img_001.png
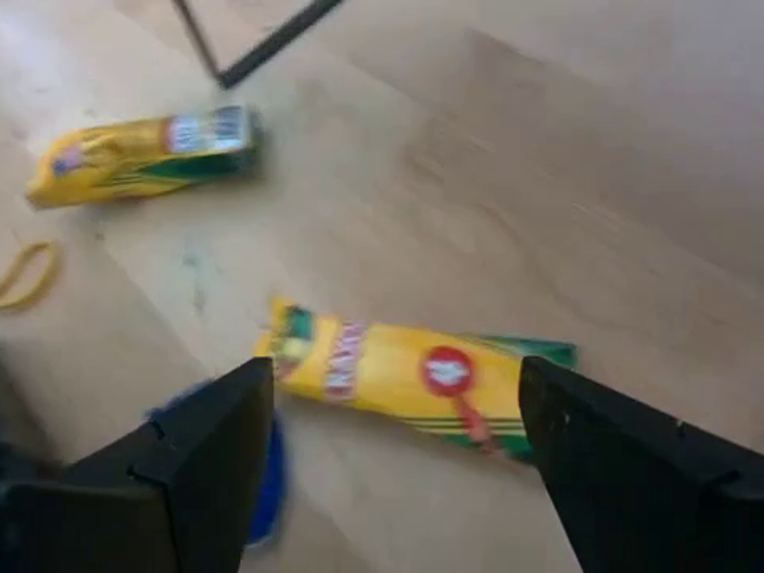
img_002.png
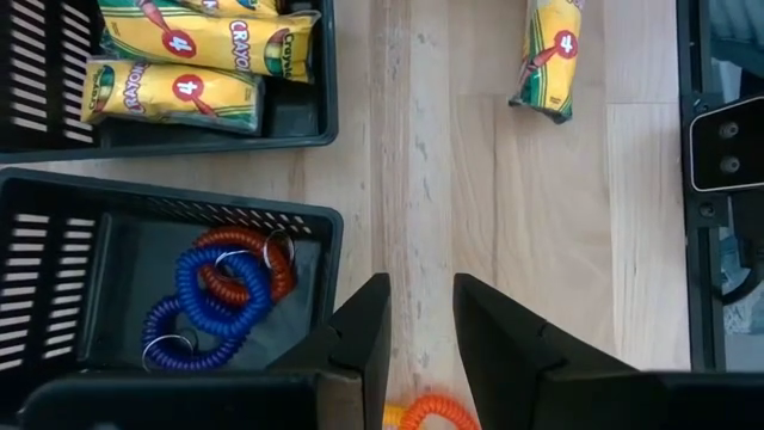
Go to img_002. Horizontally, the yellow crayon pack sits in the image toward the left.
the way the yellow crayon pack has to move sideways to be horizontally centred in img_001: right.
